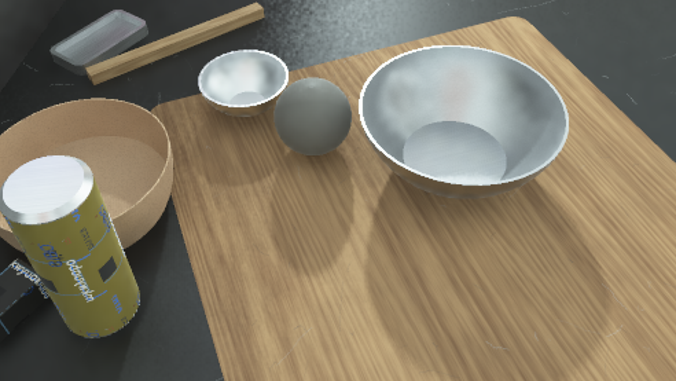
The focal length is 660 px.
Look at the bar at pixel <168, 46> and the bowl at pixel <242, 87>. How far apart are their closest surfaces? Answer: ~3.0 inches
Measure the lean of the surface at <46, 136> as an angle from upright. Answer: ~11°
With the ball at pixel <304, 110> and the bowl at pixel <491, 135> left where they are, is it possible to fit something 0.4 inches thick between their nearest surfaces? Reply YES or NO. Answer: YES
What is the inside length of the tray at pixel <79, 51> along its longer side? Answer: ~3.3 inches
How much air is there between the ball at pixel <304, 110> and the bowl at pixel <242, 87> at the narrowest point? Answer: ~0.4 inches
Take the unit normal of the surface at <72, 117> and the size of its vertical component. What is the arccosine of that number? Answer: ~84°
